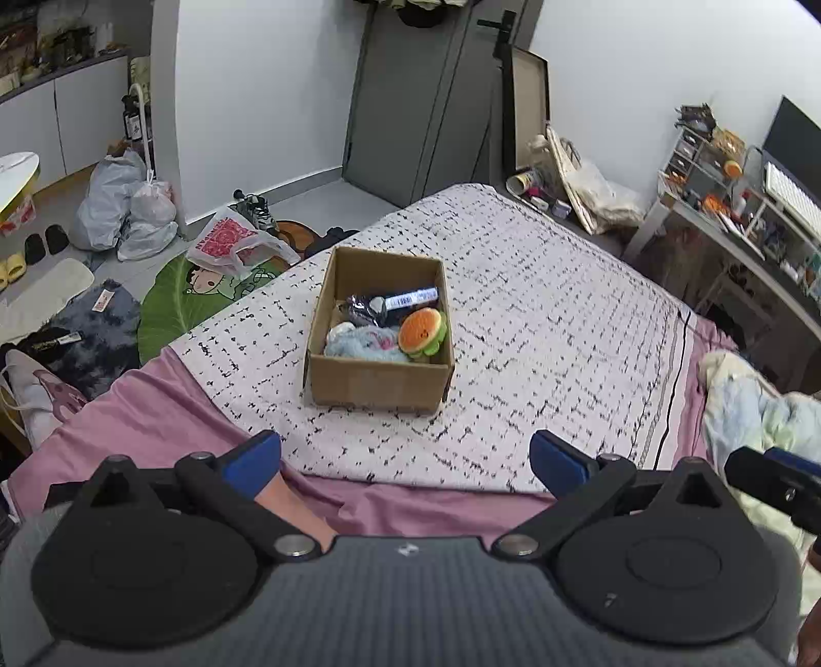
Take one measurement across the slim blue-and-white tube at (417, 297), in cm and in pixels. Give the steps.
Actual size ≈ 6.9 cm
Edges: (384, 304), (437, 293)
Size in the image = sqrt((437 - 384)^2 + (304 - 293)^2) = 54 px
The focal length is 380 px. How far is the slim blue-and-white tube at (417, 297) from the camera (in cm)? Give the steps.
Depth = focal length * actual size / size in the image = 380 * 6.9 / 54 = 48.6 cm
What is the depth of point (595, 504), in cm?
7.0
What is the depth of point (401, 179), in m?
1.650
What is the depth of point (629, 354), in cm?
57.3
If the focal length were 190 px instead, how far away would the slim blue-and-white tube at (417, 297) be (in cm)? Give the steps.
Depth = focal length * actual size / size in the image = 190 * 6.9 / 54 = 24.3 cm
